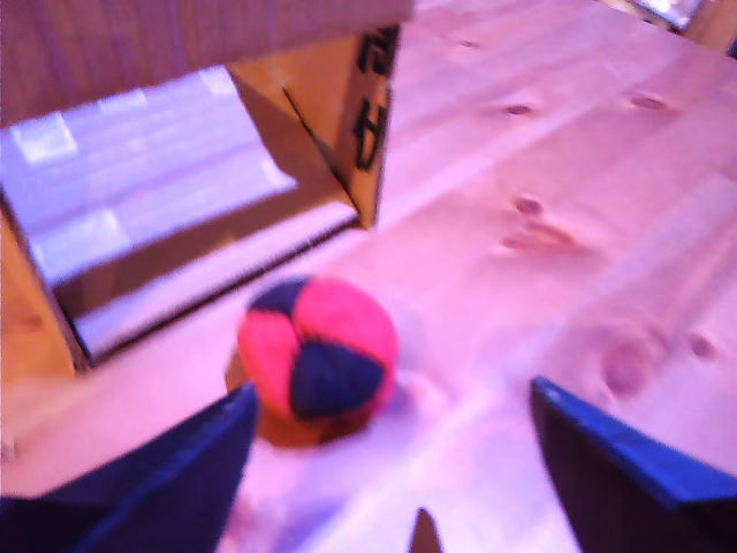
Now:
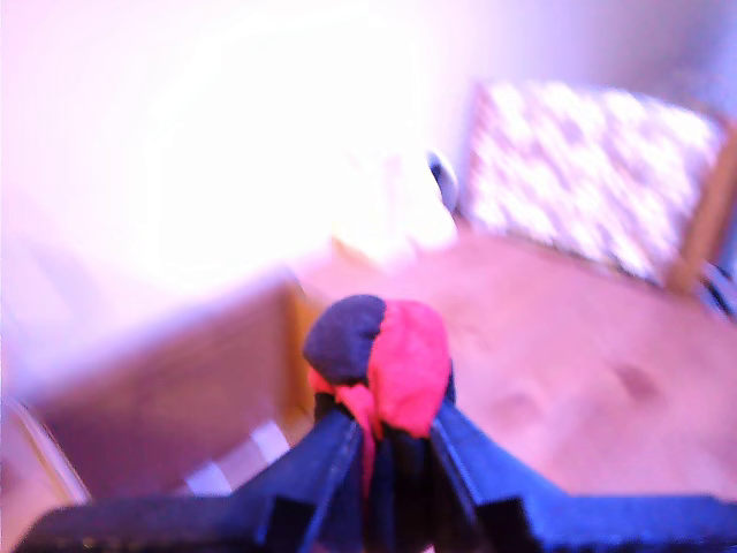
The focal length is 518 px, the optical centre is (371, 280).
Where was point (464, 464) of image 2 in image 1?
on the gripper
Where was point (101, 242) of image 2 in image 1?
out of view
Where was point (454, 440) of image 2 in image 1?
on the gripper
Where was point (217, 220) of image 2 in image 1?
out of view
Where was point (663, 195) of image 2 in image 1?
out of view
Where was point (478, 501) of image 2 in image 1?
on the gripper
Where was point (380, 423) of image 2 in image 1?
moved
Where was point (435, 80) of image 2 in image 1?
out of view
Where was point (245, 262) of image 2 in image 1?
out of view
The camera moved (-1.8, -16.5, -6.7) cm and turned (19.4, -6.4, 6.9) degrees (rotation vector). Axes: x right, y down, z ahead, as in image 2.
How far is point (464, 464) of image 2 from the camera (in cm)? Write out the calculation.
In image 1: it moves with the camera, so can't triangulate
Estimated depth ≈ 8.5 cm
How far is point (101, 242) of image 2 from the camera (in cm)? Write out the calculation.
In image 1: out of view, so can't triangulate
Estimated depth ≈ 46.3 cm
